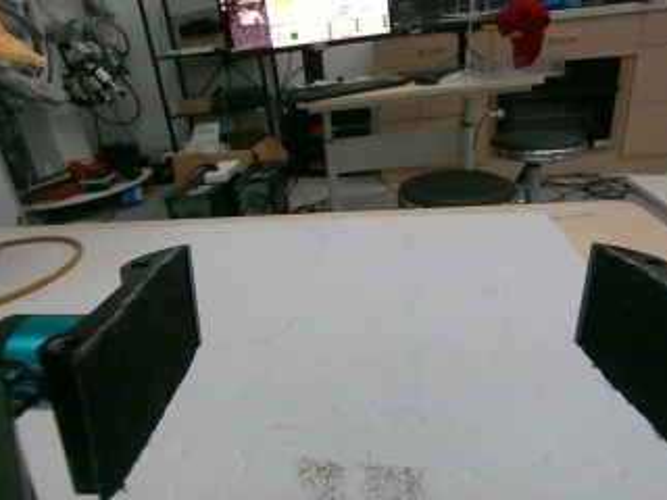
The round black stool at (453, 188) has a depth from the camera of 1.20m.
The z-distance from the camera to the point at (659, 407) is 0.08m.
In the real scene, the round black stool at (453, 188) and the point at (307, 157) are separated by 1.80m, point to point.
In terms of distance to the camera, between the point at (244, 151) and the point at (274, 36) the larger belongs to the point at (244, 151).
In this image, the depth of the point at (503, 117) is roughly 2.43m.
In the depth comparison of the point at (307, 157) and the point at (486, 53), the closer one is the point at (486, 53).
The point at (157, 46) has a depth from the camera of 3.03m.
